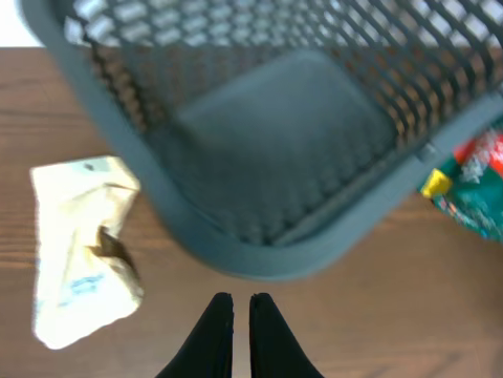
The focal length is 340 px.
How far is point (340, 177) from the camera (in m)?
0.494
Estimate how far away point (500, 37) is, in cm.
36.2
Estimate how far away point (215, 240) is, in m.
0.181
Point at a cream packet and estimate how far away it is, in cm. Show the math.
Position in the image: (84, 247)
Edge pixels: (85, 159), (88, 335)
Apparent size = sqrt((88 - 85)^2 + (335 - 159)^2) = 176 px
Actual size ≈ 21.6 cm
Distance = focal length * actual size / apparent size = 340 * 21.6 / 176 = 41.7 cm
